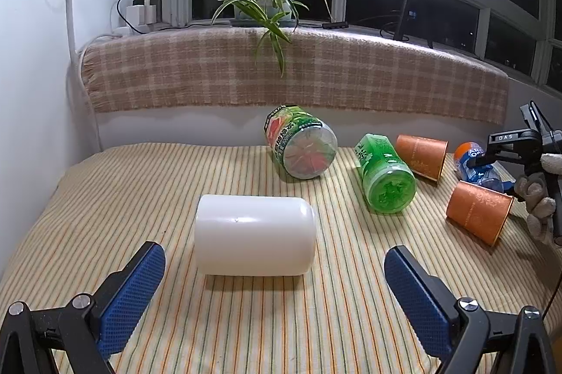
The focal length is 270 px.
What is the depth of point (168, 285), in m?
0.22
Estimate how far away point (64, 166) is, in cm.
38.3
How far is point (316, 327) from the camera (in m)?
0.19
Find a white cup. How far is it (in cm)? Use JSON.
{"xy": [255, 236], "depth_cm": 20.2}
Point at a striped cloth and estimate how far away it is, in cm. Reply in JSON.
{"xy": [228, 352], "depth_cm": 17.0}
